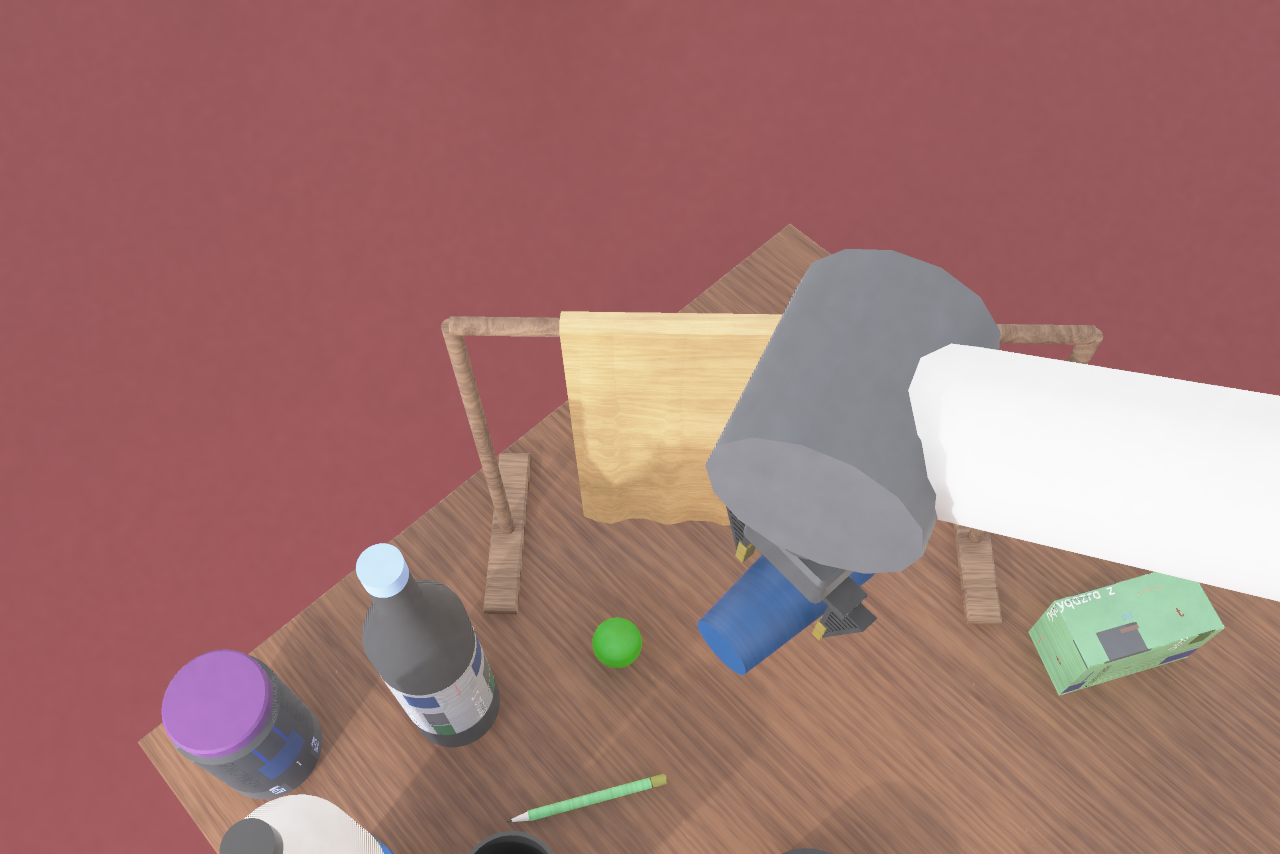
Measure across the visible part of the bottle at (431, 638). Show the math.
Real size ≈ 7.2 cm
Endpoints: (375, 667), (469, 620)
Apparent size = √((469 - 375)² + (667 - 620)²) = 105 px
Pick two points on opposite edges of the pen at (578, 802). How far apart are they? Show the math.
Real size ≈ 13.5 cm
Endpoints: (506, 822), (666, 778)
Apparent size = √((666 - 506)² + (822 - 778)²) = 166 px
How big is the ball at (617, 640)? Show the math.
Real size ≈ 4.1 cm
Endpoints: (617, 618), (617, 667)
Apparent size = 667 - 618 = 49 px
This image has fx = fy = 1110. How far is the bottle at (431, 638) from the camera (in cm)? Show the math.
Depth = focal length · real size / apparent size = 1110 · 7.2 / 105 = 76.1 cm
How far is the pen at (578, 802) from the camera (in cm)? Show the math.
Depth = focal length · real size / apparent size = 1110 · 13.5 / 166 = 90.3 cm
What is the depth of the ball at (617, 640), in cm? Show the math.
Depth = focal length · real size / apparent size = 1110 · 4.1 / 49 = 92.9 cm
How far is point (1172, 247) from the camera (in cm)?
226.9
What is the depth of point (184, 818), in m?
1.736
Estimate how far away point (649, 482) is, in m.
0.912
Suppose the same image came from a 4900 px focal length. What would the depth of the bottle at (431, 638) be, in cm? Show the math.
Depth = focal length · real size / apparent size = 4900 · 7.2 / 105 = 336.0 cm
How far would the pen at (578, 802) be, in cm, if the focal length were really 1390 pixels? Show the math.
Depth = focal length · real size / apparent size = 1390 · 13.5 / 166 = 113.0 cm
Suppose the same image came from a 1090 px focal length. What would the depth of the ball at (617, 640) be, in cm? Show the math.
Depth = focal length · real size / apparent size = 1090 · 4.1 / 49 = 91.2 cm
